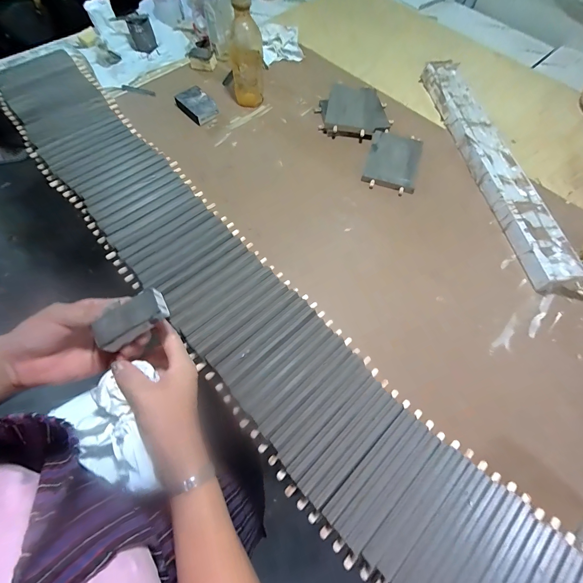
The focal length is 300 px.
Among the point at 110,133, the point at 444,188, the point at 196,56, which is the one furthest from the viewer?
the point at 196,56

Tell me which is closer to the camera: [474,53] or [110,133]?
[110,133]

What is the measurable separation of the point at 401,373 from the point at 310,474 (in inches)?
10.68

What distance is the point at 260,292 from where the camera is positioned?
1.445 feet

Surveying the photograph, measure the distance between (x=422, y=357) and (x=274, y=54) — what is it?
0.895m

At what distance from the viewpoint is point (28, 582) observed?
0.162 metres

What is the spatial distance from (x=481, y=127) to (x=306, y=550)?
4.979 ft

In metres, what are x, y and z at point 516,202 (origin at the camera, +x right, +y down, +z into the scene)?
(0.455, -0.181, 0.608)

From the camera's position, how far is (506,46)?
3.351 ft

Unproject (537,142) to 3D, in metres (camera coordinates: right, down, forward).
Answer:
(0.614, -0.374, 0.752)

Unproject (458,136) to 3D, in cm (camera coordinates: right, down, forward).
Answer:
(40.0, -37.2, 72.0)

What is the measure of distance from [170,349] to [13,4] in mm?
1574

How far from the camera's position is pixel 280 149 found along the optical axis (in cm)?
70.5

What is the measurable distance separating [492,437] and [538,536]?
158 millimetres

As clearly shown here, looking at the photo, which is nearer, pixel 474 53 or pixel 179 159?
pixel 179 159

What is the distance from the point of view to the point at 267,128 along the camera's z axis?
739 millimetres

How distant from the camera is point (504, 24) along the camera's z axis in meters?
1.021

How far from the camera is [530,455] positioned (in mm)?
450

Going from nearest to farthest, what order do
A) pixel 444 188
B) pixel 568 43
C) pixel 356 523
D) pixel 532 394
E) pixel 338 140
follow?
pixel 356 523 < pixel 532 394 < pixel 444 188 < pixel 338 140 < pixel 568 43

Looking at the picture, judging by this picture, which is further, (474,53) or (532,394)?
(474,53)

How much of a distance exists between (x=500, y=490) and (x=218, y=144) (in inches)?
31.55

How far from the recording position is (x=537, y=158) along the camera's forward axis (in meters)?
0.732

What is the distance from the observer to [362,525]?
327 mm
